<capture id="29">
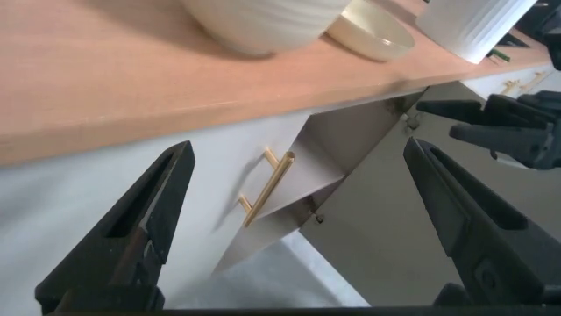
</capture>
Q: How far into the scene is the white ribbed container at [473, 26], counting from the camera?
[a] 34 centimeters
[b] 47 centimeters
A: b
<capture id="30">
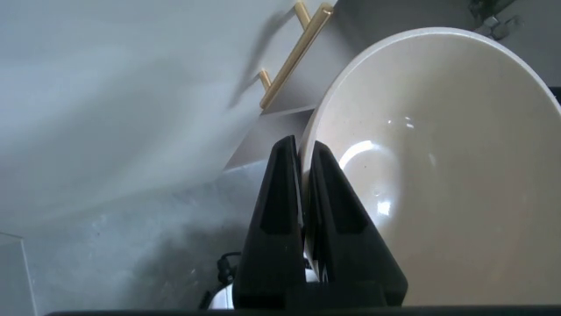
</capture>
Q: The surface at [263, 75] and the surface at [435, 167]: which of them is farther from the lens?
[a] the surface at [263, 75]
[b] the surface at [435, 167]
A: a
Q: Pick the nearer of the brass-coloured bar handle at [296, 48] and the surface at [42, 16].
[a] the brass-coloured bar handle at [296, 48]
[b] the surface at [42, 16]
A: b
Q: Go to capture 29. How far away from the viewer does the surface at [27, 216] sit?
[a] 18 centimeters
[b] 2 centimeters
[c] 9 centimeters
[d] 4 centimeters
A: a
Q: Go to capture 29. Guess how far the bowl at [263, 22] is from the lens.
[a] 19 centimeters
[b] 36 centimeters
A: a
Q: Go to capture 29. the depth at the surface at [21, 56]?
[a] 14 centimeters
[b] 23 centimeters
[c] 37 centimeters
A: a
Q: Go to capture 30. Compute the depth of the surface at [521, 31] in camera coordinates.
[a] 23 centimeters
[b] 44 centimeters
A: b
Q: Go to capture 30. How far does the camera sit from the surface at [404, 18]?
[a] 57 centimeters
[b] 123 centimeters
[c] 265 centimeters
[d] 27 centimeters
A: a
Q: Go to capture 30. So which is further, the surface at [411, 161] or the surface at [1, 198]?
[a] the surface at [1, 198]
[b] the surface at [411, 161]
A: a
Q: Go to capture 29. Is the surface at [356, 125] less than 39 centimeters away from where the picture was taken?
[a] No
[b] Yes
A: a
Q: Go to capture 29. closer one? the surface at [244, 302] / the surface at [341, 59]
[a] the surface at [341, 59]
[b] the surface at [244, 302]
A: a
